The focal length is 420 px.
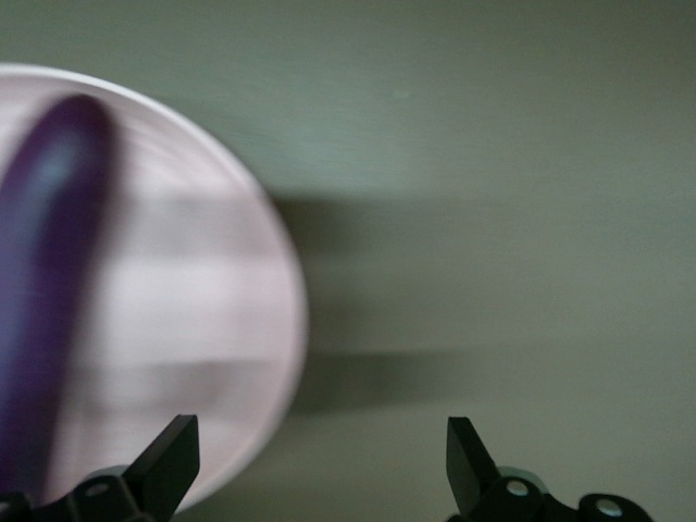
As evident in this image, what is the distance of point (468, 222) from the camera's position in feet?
0.71

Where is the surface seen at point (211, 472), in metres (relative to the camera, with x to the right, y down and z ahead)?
(-0.069, 0.102, 0.206)

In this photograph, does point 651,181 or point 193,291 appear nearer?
point 193,291

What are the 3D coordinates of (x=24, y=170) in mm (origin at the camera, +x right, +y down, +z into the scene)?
(-124, -36, 159)

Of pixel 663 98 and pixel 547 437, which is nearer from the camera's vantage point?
pixel 663 98

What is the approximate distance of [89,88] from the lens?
0.16m

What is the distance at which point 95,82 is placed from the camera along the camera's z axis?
16.2cm

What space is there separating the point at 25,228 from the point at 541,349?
0.826ft

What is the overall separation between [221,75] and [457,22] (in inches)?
4.43

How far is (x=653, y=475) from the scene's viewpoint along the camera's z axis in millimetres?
266

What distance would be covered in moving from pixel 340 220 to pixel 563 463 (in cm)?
20.1

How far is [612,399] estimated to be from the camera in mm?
250

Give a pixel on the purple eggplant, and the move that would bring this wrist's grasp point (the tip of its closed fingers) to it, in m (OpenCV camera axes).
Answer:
[45, 273], offset (-0.115, -0.059, 0.007)

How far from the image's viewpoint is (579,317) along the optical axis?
0.773ft

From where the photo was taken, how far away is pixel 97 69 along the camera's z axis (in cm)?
18.0

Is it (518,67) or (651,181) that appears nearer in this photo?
(518,67)

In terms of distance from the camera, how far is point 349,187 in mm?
204

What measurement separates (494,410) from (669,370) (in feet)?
0.37
